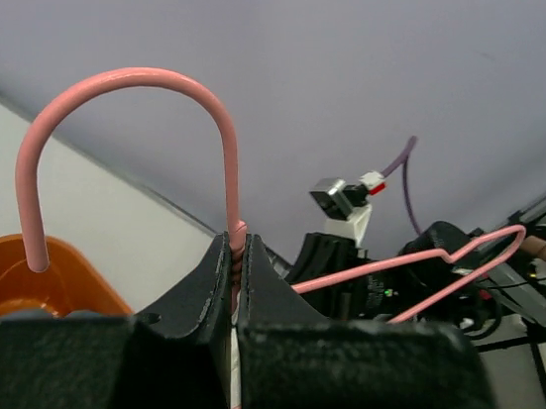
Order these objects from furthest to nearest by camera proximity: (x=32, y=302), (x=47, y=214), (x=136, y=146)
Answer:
(x=136, y=146) → (x=47, y=214) → (x=32, y=302)

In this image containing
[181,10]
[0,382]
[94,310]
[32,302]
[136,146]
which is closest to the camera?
[0,382]

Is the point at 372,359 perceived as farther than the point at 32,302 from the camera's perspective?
No

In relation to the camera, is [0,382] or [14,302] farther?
[14,302]

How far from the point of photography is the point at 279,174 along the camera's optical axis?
75.7 centimetres

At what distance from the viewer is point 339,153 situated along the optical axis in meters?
0.693

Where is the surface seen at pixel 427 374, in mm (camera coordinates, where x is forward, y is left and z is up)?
(32, -12, -14)

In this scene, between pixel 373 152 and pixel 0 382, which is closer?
pixel 0 382

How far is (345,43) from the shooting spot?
0.580 metres

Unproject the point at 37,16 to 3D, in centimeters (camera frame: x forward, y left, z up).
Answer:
(69.8, 44.2, 35.3)

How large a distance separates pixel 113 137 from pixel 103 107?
68 millimetres

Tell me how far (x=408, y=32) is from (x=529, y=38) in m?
0.149

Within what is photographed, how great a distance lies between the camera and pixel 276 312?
0.078m

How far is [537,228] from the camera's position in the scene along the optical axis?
0.608m

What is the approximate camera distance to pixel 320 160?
0.712 metres

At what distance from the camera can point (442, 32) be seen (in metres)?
0.536

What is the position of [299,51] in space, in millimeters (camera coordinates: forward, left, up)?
(607, -42, 239)

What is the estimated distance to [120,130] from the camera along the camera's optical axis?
0.805m

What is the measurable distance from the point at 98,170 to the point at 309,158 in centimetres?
44.9

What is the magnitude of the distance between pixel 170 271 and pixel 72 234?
0.626ft

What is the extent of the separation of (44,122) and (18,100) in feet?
3.039

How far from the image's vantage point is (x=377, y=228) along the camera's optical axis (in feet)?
2.497

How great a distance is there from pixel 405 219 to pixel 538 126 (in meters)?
0.254
